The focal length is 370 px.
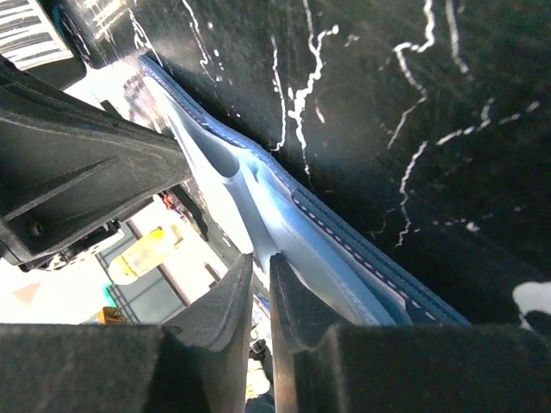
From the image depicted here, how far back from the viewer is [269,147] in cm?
10.3

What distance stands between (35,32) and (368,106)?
0.937 feet

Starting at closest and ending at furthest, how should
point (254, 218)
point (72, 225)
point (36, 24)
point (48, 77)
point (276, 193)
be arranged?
point (276, 193), point (254, 218), point (72, 225), point (36, 24), point (48, 77)

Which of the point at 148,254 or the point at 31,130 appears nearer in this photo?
the point at 31,130

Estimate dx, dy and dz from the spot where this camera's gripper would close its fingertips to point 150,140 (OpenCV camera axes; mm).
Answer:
(-48, -49, 11)

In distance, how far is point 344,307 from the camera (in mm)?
96

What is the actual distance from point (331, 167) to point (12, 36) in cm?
27.7

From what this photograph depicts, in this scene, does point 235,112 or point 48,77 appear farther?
point 48,77

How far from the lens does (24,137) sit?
0.138m

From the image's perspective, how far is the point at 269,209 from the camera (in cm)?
10.8

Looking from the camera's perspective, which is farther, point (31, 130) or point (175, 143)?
point (175, 143)

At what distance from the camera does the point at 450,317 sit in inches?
2.87

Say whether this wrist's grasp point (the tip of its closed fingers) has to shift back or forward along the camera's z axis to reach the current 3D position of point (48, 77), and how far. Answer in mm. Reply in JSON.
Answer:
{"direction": "forward", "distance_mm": 155}

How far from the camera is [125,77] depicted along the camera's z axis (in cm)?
21.8

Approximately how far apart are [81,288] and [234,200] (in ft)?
8.171

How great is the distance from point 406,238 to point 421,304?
0.013 metres

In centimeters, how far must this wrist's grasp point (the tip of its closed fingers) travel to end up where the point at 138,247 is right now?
76.5

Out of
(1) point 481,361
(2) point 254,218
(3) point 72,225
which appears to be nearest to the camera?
(1) point 481,361

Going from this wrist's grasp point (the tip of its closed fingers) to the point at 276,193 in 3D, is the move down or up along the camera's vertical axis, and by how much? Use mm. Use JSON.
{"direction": "up", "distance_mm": 24}

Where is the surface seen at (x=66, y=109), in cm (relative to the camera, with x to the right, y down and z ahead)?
(-8.3, -3.8, 14.5)

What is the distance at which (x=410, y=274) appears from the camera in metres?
0.077

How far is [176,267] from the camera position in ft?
7.207

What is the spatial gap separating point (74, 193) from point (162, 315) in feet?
7.598

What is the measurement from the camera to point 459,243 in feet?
0.204

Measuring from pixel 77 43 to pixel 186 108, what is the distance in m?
0.238

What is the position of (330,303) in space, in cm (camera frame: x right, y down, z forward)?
(1.5, 2.7, 10.5)

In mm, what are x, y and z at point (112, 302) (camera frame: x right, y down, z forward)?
(-1013, 596, 2273)
